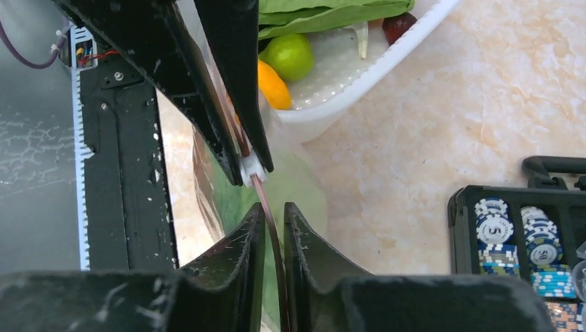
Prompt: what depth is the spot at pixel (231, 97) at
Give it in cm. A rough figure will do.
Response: 11

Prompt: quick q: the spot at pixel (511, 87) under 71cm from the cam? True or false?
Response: True

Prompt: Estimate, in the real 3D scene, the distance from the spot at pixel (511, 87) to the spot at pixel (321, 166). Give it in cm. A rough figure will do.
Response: 31

